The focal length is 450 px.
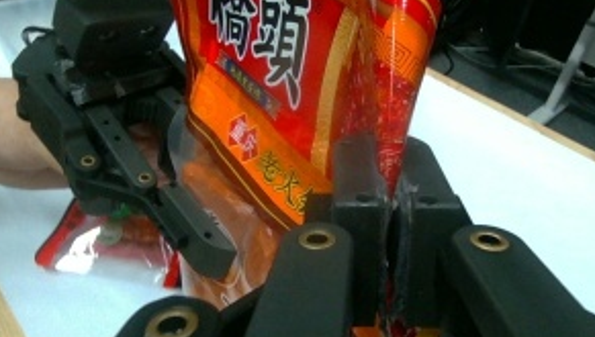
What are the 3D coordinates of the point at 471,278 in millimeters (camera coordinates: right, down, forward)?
(26, 16, 65)

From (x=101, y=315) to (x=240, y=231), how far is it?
7.20 inches

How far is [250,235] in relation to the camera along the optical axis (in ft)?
0.542

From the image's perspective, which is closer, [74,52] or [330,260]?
[330,260]

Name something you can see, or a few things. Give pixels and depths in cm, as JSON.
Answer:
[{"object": "bag", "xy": [295, 50], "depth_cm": 12.1}]

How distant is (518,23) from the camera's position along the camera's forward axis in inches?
62.00

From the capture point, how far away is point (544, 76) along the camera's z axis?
6.385 feet

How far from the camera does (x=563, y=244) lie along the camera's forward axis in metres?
0.367

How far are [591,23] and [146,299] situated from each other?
5.593 feet

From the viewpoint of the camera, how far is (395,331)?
8.7cm

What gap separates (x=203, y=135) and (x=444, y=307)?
4.53 inches

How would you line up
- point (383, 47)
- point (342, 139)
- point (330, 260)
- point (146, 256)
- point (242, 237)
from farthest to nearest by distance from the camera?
point (146, 256) → point (242, 237) → point (342, 139) → point (383, 47) → point (330, 260)

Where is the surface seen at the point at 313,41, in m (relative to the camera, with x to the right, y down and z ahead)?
(0.004, -0.033, 0.115)

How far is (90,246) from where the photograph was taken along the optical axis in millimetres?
331

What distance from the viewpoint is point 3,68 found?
0.503 meters

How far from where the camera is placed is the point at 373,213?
0.080 metres

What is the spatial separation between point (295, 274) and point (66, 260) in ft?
1.019

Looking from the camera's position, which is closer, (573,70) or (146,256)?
(146,256)
